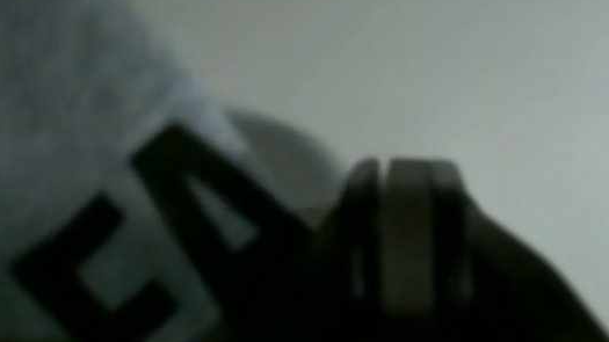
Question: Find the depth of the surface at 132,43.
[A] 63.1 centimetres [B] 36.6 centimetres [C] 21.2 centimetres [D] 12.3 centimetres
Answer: [D]

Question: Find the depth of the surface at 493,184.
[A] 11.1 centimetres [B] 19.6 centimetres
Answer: [A]

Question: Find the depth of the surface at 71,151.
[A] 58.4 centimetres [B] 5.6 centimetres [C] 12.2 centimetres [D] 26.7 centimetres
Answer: [C]

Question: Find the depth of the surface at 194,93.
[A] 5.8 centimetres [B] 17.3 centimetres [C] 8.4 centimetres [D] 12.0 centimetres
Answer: [D]

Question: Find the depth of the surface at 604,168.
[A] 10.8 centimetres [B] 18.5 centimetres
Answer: [A]

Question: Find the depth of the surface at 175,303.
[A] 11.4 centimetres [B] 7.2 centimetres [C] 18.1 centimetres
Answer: [A]

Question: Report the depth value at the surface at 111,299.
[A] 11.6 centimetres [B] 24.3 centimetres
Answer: [A]

